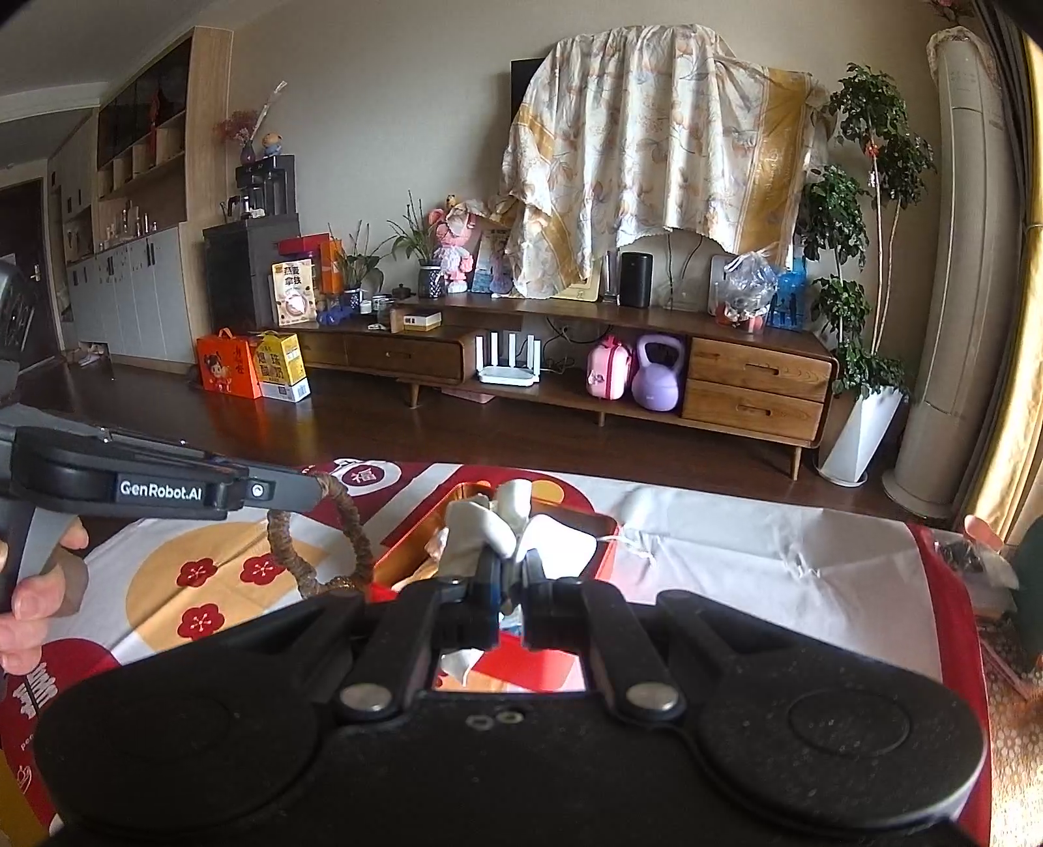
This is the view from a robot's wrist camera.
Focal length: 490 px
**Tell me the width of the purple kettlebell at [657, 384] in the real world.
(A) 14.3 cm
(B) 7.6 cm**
(A) 14.3 cm

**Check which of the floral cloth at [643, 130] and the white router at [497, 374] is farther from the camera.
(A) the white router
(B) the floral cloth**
(A) the white router

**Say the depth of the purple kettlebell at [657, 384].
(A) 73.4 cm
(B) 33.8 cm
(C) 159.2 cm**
(C) 159.2 cm

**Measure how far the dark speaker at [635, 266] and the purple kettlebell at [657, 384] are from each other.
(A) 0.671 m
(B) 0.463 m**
(B) 0.463 m

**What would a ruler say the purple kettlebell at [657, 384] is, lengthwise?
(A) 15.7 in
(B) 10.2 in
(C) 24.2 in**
(B) 10.2 in

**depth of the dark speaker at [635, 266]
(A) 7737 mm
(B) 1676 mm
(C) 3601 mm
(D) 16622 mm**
(B) 1676 mm

